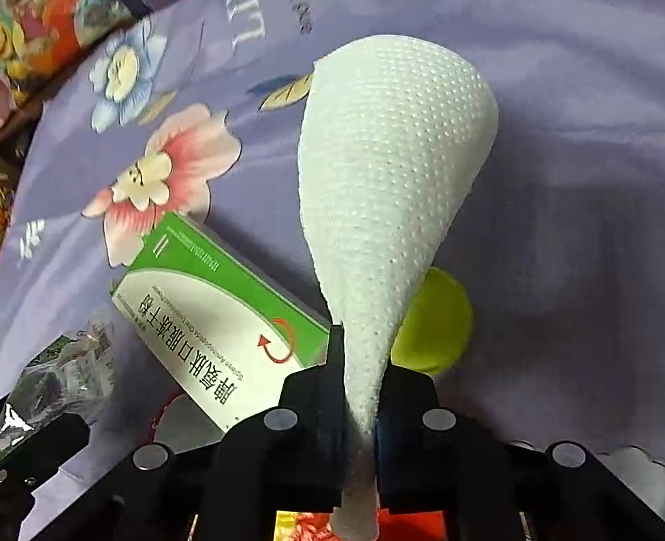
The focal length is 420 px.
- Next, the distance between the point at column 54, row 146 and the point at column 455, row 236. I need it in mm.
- Approximately 502 millimetres
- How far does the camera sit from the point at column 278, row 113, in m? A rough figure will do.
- Approximately 0.26 metres
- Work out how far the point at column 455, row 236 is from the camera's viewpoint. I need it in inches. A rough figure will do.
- Approximately 8 inches
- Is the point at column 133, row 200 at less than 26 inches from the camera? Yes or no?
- Yes
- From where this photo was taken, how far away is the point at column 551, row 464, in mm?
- Approximately 63 millimetres
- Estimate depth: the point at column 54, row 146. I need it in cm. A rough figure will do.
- Approximately 44 centimetres
